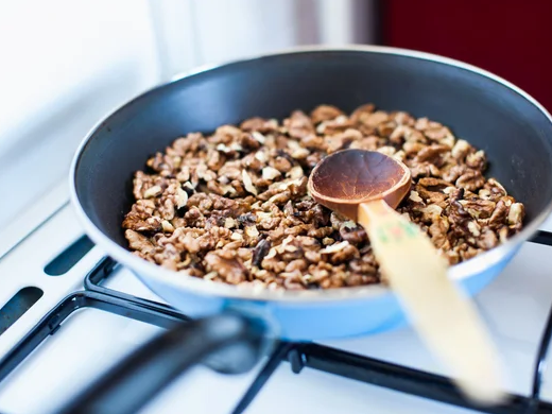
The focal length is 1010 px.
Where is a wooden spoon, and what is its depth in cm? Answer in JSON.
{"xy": [410, 264], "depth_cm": 48.7}
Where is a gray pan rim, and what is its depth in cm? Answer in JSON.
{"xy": [307, 295], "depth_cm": 47.9}
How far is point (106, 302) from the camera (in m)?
0.580
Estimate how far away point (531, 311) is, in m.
0.581
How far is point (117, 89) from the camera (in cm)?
72.7
